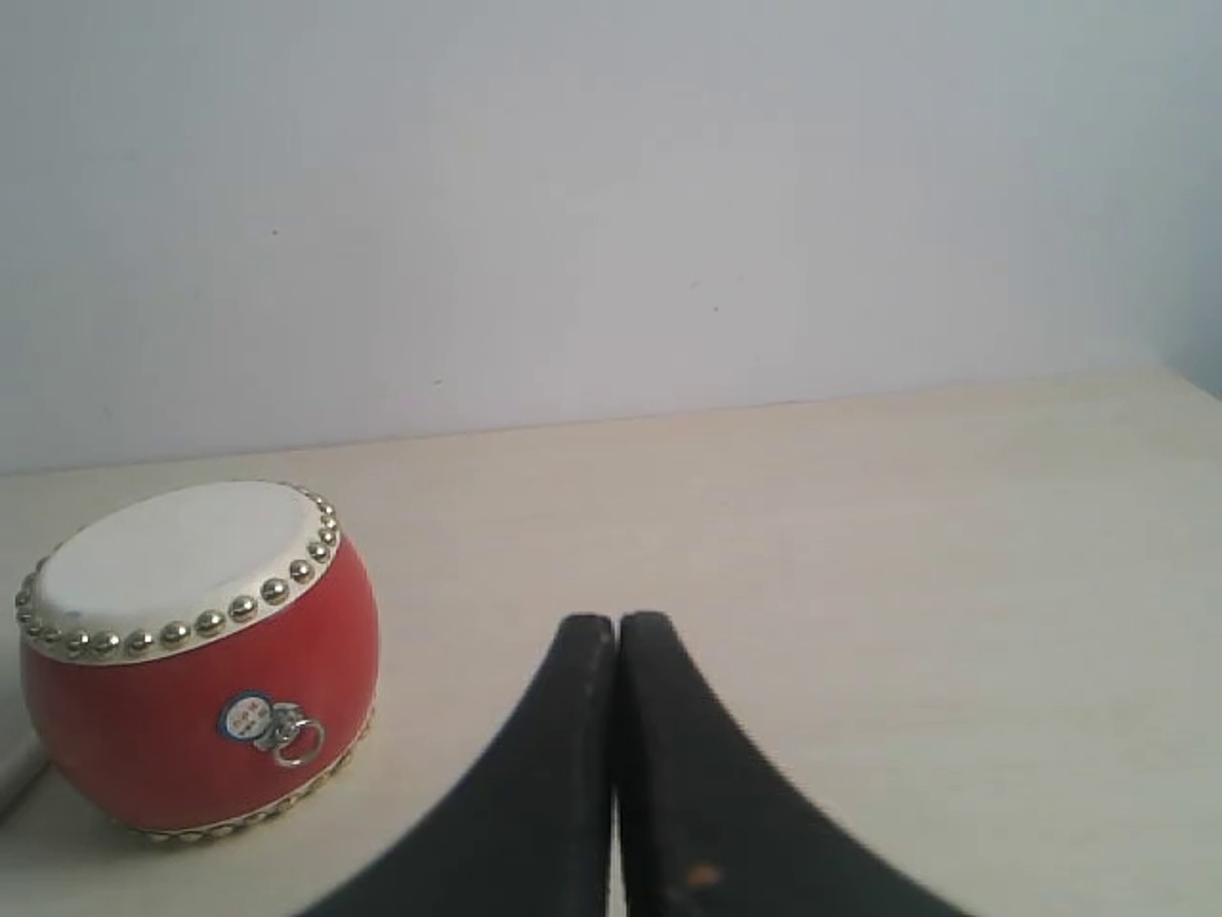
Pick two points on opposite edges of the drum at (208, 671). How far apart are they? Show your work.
Real span ≈ 14.3 cm
Edge pixels: (141, 502), (267, 816)
Span in the image = √((267 - 141)² + (816 - 502)²) = 338 px
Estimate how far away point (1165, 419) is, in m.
0.64
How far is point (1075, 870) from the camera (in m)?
0.33
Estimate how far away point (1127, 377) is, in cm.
70.4
